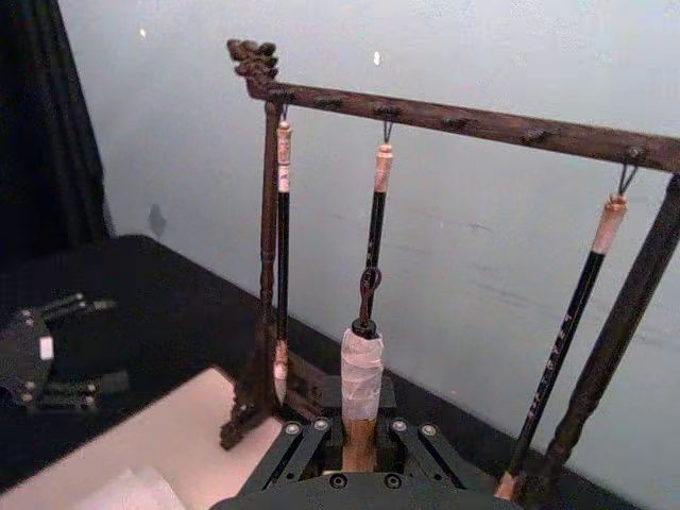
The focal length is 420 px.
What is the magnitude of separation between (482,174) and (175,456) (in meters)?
0.397

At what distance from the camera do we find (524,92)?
0.337 metres

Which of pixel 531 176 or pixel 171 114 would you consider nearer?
pixel 531 176

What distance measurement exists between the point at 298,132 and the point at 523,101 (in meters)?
0.259

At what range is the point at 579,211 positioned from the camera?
0.341 metres

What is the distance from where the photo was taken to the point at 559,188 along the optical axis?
0.344 m

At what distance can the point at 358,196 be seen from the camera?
1.572ft

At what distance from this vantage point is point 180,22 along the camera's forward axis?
564 mm

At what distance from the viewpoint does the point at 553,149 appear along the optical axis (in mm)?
194

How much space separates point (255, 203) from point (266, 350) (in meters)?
0.266

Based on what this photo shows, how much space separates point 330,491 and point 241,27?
534 millimetres

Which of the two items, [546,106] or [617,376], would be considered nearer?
[546,106]

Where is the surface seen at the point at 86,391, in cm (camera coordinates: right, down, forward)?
(-19.8, 10.8, 32.7)

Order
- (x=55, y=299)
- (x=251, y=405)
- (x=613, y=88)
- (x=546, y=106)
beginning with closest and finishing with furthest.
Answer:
(x=613, y=88) → (x=546, y=106) → (x=251, y=405) → (x=55, y=299)

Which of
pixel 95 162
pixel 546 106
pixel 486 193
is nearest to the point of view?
pixel 546 106

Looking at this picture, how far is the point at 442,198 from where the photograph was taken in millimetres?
413

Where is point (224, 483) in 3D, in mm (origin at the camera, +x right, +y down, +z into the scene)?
(-104, 211, 383)

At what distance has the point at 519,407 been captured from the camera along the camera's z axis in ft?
1.438

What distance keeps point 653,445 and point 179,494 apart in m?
0.424

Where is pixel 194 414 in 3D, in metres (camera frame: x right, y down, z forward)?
(-0.154, 0.172, 0.450)

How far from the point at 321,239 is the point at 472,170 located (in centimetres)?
22.1

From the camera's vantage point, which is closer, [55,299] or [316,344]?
[316,344]

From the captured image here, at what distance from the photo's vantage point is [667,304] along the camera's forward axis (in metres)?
0.324
